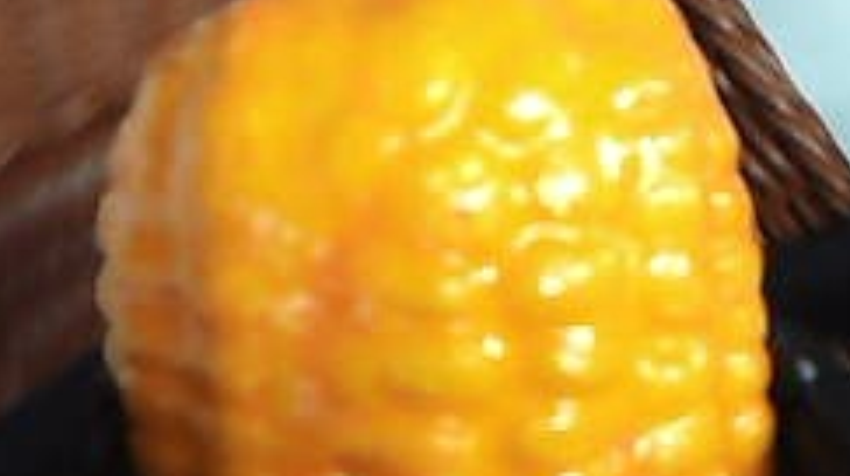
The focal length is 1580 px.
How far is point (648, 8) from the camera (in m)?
0.110
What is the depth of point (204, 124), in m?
0.102
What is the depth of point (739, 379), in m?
0.108
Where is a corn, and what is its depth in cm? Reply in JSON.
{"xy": [431, 281], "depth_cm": 9.6}
